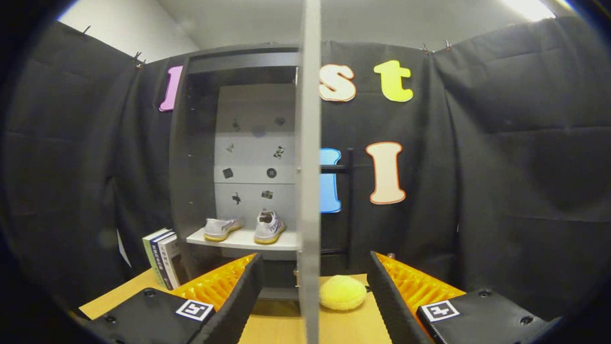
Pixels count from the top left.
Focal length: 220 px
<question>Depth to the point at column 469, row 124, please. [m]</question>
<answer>0.727 m from the camera.</answer>
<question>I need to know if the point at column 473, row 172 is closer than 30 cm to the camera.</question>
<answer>Nope</answer>
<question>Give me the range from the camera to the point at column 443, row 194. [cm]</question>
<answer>The depth is 81.6 cm.</answer>
